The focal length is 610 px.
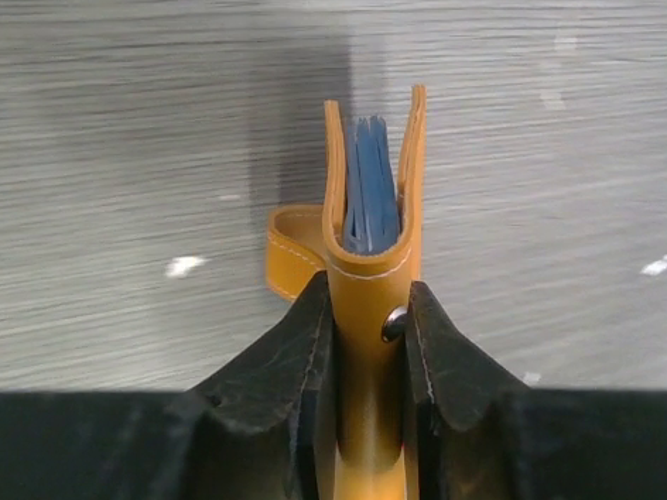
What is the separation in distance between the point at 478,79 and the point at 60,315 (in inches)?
6.12

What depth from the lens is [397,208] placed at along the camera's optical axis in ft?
0.42

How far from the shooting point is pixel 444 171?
0.22 meters

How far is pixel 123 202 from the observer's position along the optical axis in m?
0.18

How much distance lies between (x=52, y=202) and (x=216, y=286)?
57 millimetres

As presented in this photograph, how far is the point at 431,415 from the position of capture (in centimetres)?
7.2

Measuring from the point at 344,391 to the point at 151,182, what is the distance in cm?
9.8

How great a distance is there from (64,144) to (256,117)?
53 mm

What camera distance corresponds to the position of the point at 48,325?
0.20m

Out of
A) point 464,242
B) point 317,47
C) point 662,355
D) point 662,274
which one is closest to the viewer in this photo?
point 317,47

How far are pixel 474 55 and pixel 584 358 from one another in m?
0.18

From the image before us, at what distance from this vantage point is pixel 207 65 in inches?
6.82

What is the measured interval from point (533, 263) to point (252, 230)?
0.417ft

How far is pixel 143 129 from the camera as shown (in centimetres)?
17.6

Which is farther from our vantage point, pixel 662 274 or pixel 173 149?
pixel 662 274

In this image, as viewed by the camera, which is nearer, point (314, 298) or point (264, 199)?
point (314, 298)

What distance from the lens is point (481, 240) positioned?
0.24m

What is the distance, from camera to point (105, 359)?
210 millimetres

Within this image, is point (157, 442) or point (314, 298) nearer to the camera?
point (157, 442)

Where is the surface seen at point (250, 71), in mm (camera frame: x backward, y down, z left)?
(-178, -52, 24)

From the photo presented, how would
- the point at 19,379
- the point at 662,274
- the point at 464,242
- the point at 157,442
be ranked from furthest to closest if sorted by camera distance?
the point at 662,274
the point at 464,242
the point at 19,379
the point at 157,442

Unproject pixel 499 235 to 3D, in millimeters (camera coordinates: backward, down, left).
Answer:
(-244, -6, -68)

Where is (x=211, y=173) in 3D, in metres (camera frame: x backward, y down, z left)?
(-0.189, -0.024, 0.037)
